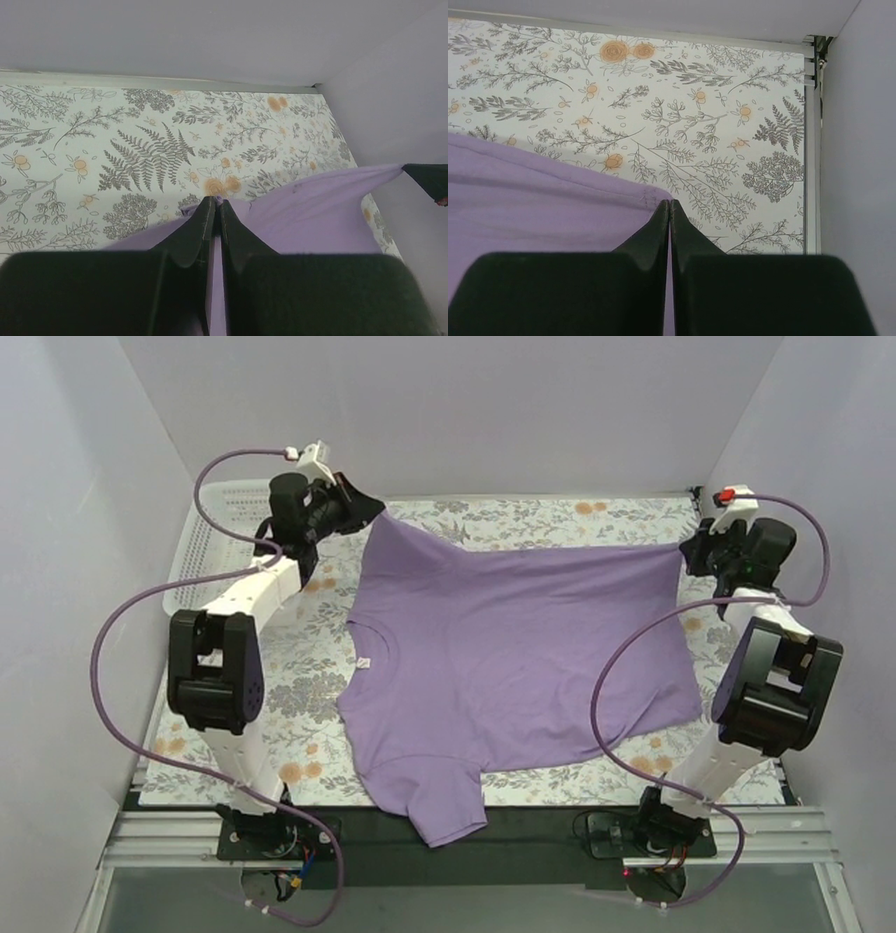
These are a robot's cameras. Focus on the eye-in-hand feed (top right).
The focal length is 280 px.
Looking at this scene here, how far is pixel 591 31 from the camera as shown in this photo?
389 millimetres

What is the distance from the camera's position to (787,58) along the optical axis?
357mm

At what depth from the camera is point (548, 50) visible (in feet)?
1.23

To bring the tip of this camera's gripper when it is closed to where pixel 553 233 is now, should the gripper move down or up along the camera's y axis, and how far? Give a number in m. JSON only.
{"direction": "down", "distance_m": 0.044}

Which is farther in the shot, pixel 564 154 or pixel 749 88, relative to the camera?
pixel 749 88

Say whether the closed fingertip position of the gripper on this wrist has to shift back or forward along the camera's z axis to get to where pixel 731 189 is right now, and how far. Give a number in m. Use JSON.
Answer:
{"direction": "forward", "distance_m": 0.147}

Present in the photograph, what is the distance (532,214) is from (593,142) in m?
0.10

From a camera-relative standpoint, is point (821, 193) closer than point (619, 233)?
No

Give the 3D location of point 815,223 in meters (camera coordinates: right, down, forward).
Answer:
(0.149, 0.054, 0.284)

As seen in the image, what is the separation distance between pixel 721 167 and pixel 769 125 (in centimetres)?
7.9

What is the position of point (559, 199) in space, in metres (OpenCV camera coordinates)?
(-0.117, 0.029, 0.284)

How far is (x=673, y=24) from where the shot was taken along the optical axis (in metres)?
0.40

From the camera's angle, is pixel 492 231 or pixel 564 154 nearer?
pixel 492 231

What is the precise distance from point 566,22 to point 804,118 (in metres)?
0.36

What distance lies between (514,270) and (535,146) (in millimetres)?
326

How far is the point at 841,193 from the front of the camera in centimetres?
28.7

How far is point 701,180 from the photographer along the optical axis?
0.30 meters

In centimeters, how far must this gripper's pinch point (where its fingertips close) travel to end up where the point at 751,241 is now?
15.9

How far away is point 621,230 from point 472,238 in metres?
0.15

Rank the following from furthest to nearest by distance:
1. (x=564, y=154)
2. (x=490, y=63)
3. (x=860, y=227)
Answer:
(x=490, y=63) > (x=564, y=154) > (x=860, y=227)

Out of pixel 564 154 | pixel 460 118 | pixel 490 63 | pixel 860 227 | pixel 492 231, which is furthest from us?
pixel 490 63

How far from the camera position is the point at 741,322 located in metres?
0.03

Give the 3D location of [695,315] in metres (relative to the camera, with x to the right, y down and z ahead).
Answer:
(0.003, 0.016, 0.030)

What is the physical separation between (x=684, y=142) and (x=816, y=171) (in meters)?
0.15

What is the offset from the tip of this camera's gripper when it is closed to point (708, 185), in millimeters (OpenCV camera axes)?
(41, -3, 149)

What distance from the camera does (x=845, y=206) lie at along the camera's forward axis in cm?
27.9

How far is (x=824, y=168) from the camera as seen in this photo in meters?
0.31
